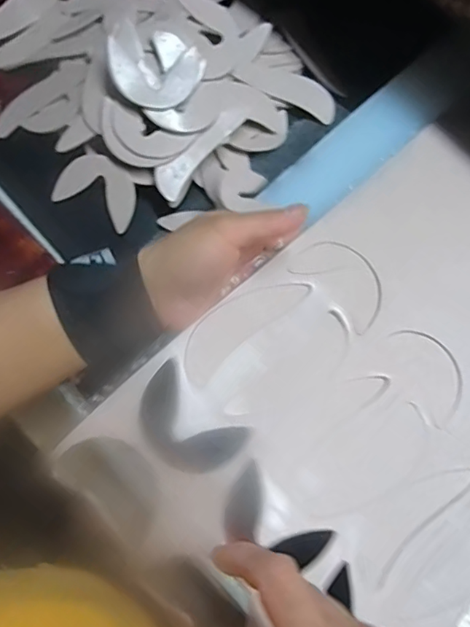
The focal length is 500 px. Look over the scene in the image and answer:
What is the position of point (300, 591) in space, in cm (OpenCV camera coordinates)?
(2.5, 10.5, 18.5)

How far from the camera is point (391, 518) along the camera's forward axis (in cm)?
30.1

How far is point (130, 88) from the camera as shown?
377mm

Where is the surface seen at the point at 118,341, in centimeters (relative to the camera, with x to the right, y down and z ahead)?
(-6.7, 1.7, 29.1)

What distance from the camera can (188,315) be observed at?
0.300 metres

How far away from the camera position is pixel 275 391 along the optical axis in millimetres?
312

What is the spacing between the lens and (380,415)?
1.055 feet

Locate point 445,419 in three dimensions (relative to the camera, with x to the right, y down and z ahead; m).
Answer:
(0.139, 0.071, 0.331)

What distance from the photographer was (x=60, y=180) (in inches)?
16.12

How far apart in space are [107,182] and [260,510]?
0.898 feet

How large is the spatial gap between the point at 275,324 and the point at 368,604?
0.174 m

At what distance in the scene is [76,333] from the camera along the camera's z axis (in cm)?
28.9

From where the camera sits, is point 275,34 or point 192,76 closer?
point 192,76

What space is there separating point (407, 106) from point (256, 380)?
0.256 meters

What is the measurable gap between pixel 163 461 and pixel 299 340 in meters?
0.115

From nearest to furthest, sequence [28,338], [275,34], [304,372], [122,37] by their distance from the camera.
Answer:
[28,338]
[304,372]
[122,37]
[275,34]

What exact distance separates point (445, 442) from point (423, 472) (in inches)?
1.02

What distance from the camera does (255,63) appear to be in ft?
1.435

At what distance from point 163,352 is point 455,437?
197mm

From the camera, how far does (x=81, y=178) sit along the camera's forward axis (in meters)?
0.409

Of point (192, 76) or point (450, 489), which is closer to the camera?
point (450, 489)

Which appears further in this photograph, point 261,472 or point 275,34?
point 275,34

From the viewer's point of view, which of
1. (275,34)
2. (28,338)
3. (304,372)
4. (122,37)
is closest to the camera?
(28,338)
